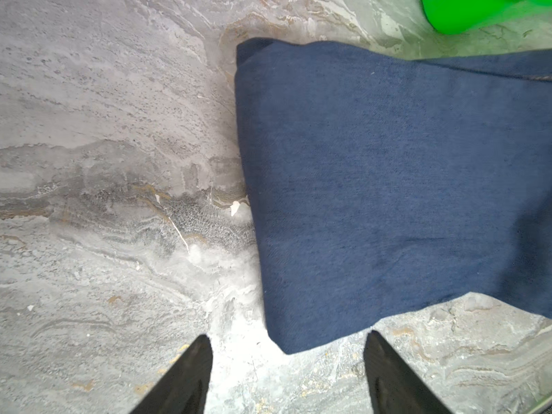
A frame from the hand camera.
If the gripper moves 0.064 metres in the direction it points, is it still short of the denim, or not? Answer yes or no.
Yes
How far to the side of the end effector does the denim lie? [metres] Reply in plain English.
The side offset from the fingertips to the denim works out to 0.131 metres right.
